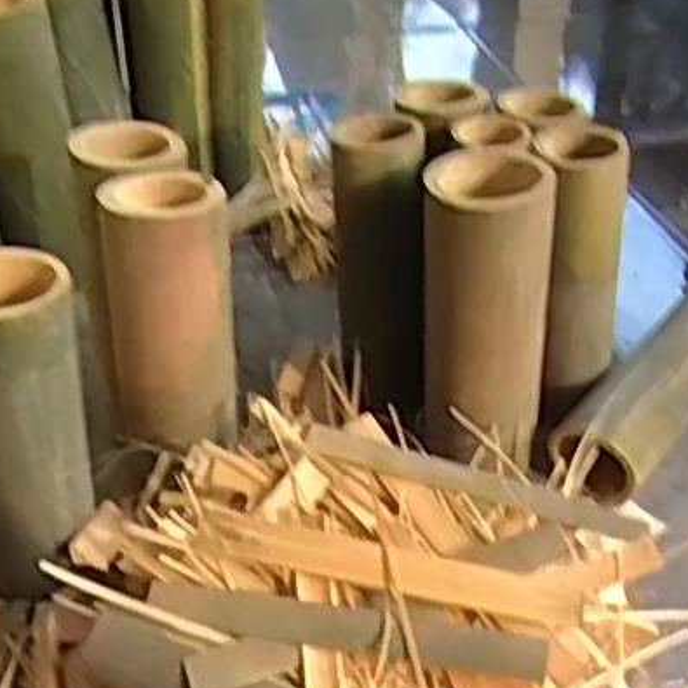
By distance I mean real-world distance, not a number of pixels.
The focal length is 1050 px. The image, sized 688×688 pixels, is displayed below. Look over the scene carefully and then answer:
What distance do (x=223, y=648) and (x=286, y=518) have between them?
0.364ft

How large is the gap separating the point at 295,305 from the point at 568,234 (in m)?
0.389

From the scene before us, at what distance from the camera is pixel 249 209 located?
1.249 meters

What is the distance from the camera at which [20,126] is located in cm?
106.9

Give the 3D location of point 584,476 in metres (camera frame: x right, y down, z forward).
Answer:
(0.203, 0.112, 0.868)

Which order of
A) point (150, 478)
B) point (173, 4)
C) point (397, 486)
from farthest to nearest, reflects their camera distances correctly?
1. point (173, 4)
2. point (150, 478)
3. point (397, 486)

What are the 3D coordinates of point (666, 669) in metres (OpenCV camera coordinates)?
(0.249, 0.252, 0.786)

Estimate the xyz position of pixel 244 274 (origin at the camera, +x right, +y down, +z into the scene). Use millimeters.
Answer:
(-115, -81, 1232)

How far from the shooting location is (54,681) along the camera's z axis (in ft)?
2.449

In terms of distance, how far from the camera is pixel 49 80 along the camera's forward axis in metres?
1.069

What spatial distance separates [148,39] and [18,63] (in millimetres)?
154

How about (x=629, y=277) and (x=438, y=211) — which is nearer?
(x=438, y=211)

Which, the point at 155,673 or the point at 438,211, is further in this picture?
the point at 438,211

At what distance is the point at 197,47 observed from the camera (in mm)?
1132

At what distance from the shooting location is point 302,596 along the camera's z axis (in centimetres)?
72.3

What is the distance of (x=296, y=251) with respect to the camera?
1.226m

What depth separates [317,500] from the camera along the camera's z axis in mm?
783

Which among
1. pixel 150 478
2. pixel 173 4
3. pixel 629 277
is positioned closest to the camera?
pixel 150 478

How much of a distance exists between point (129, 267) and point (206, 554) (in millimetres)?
218

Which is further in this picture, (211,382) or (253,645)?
(211,382)

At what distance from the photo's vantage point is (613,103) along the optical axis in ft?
7.776

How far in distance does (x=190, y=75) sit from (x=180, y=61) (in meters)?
0.019

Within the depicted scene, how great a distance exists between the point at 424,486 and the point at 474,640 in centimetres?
13.6
